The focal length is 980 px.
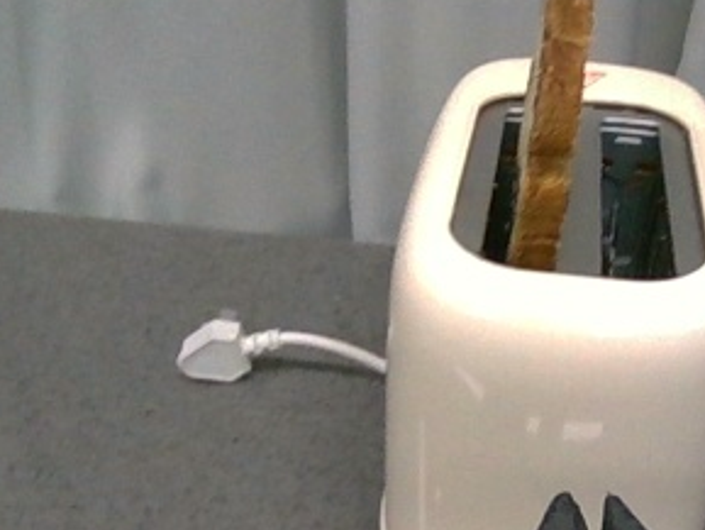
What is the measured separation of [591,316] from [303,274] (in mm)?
335

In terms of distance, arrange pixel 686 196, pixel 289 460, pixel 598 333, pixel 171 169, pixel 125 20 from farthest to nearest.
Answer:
pixel 171 169 > pixel 125 20 > pixel 289 460 > pixel 686 196 > pixel 598 333

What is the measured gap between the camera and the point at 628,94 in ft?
1.45

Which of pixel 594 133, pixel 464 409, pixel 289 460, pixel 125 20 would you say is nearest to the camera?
pixel 464 409

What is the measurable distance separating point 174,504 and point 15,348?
0.543 feet

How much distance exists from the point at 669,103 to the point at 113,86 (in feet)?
1.20

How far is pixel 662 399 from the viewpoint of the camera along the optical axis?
1.015 ft

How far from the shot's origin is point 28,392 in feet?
1.75

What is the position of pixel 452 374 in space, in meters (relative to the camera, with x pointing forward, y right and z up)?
(0.324, 0.034, -0.037)

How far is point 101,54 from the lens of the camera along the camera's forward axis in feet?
2.11

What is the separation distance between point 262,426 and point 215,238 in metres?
0.20

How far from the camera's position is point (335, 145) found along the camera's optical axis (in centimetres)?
64.0

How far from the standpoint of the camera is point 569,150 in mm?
305

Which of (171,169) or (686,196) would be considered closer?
(686,196)

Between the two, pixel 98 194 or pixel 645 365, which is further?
pixel 98 194

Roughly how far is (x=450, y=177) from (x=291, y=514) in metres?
0.18

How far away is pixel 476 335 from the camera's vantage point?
0.31 m

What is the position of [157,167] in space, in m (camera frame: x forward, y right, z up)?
(0.675, -0.127, 0.063)

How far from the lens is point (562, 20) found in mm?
316

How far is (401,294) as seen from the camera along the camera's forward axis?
0.34 metres

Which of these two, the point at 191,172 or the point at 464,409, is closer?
the point at 464,409

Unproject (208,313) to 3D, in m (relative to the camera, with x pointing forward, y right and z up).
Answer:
(0.589, -0.083, -0.030)

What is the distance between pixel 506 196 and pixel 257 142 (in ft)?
0.97
